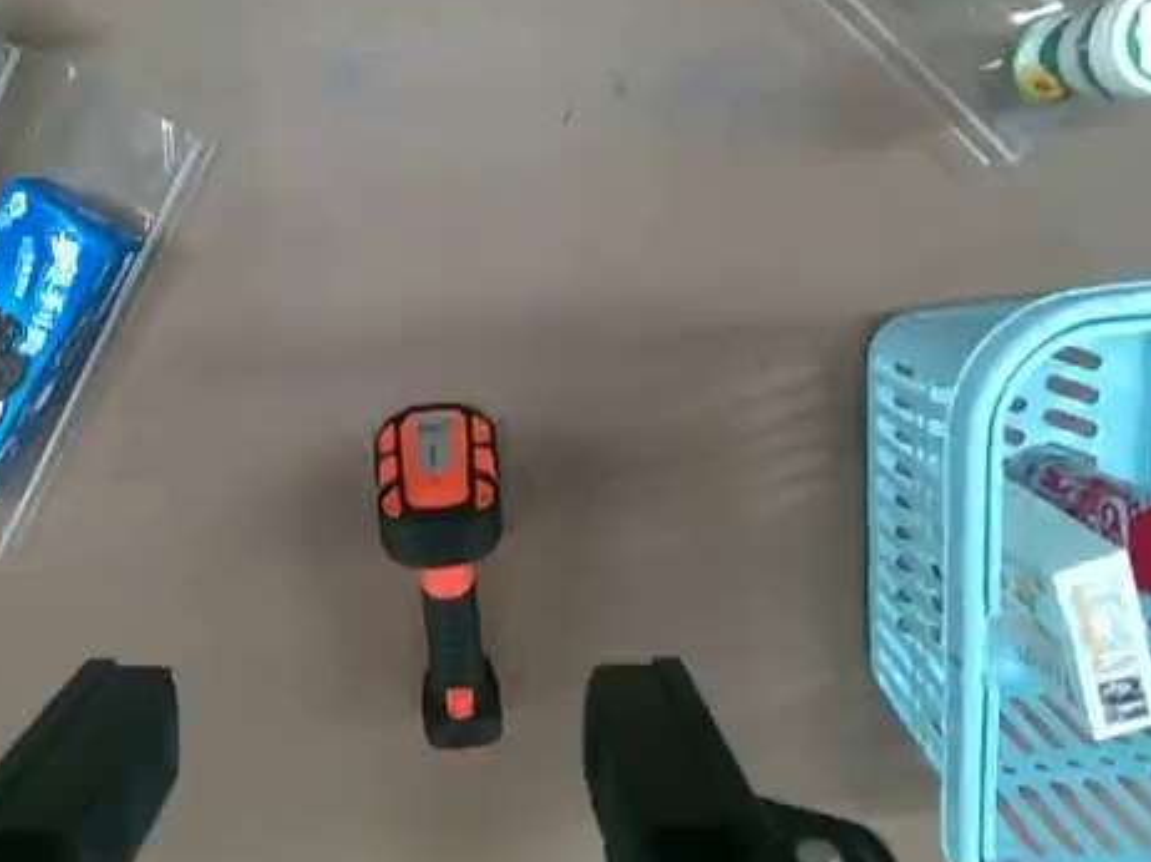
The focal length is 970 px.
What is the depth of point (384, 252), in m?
0.571
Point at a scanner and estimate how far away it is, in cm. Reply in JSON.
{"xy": [444, 551], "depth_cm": 51.8}
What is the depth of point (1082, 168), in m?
0.567
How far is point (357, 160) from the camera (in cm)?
56.0
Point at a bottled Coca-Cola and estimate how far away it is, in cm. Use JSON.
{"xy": [1139, 526], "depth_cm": 49.7}
